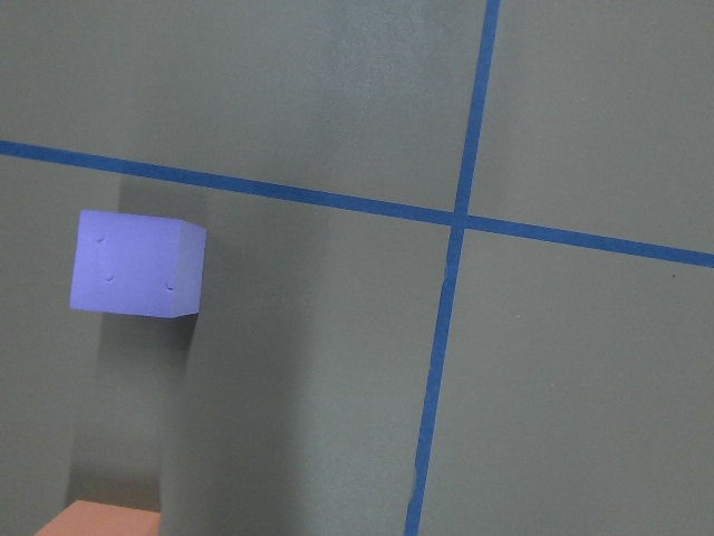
The purple block is approximately 3.0 inches in width.
Along the camera's viewing axis, the purple block is 12.2 inches out.
